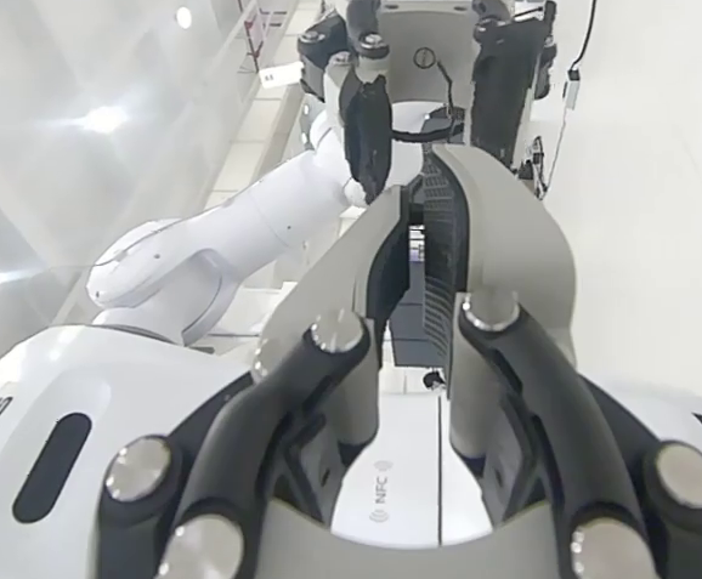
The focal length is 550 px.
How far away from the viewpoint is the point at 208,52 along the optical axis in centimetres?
676.6

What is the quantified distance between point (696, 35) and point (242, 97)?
647.3 centimetres

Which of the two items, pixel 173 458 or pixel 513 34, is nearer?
pixel 173 458

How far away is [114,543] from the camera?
0.07m

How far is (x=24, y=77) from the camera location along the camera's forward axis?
473.2 cm

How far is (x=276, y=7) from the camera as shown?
24.367 ft

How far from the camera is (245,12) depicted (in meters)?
7.26

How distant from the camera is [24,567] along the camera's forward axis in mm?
400

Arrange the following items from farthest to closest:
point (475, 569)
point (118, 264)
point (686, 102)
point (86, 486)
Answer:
point (686, 102), point (118, 264), point (86, 486), point (475, 569)

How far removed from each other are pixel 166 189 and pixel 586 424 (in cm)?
686.6

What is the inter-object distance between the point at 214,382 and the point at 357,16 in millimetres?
349

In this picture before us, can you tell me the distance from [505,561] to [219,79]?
763.2 centimetres

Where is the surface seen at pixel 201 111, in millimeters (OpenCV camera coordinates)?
(-1863, -2294, 6741)

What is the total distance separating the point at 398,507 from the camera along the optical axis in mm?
397

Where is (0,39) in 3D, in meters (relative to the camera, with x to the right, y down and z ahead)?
(-2.866, -2.102, 4.496)

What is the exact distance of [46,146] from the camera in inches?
199.70

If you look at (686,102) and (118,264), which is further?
(686,102)

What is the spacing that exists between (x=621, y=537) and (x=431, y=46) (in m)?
0.20

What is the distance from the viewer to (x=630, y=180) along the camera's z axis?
8.087 ft

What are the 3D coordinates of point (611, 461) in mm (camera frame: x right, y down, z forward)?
(34, 21, 71)

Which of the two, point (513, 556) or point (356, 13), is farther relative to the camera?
point (356, 13)

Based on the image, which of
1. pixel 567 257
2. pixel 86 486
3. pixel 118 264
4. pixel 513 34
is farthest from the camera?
pixel 118 264

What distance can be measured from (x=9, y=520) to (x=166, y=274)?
25.2 cm
